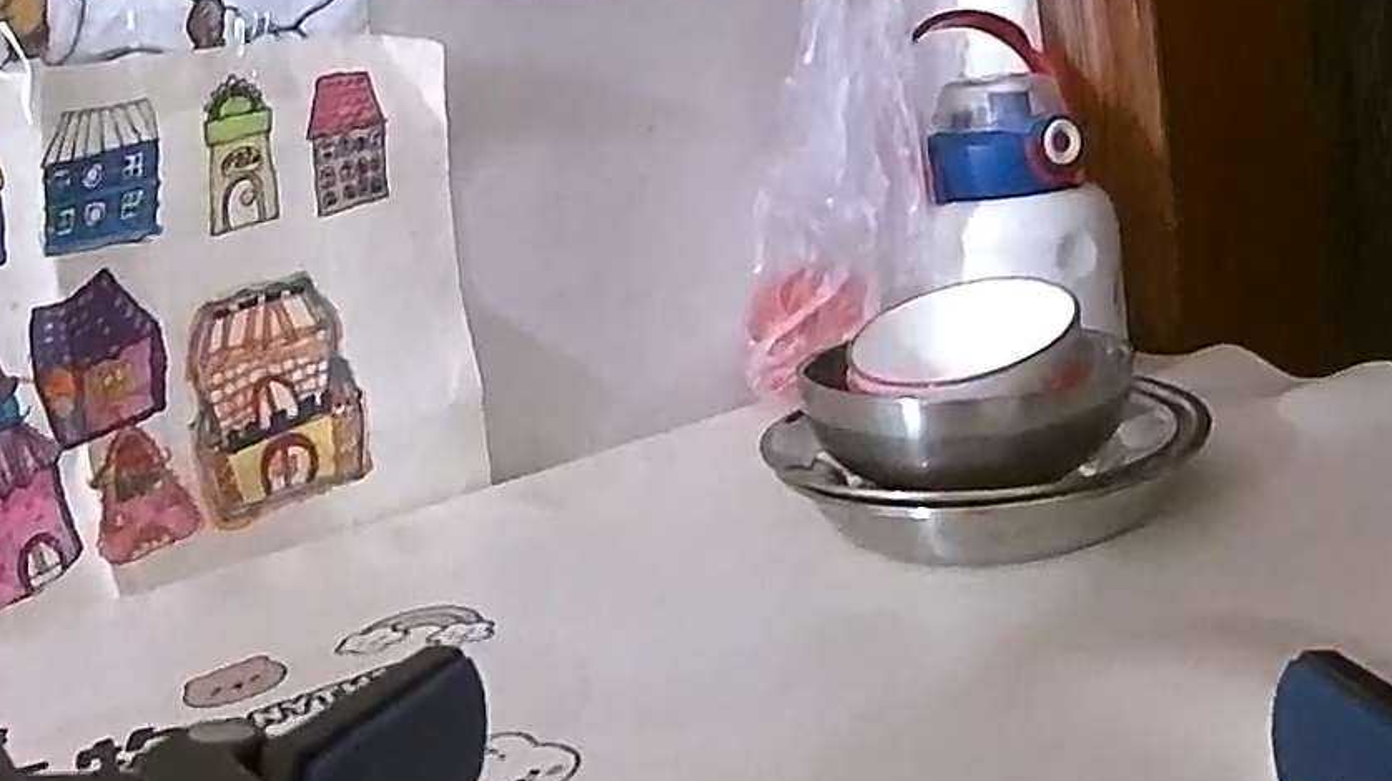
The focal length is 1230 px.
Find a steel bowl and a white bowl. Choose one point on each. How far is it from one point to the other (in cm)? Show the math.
Steel bowl: at (950, 437), depth ≈ 42.3 cm
White bowl: at (972, 339), depth ≈ 46.2 cm
Offset across the image ≈ 3.6 cm
Depth offset = 46.2 − 42.3 = 3.9 cm
Total distance = √(offset across the image² + depth offset²) = √(3.6² + 3.9²) = 5.3 cm
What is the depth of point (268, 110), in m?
0.496
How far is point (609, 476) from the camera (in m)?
0.572
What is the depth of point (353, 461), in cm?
53.3
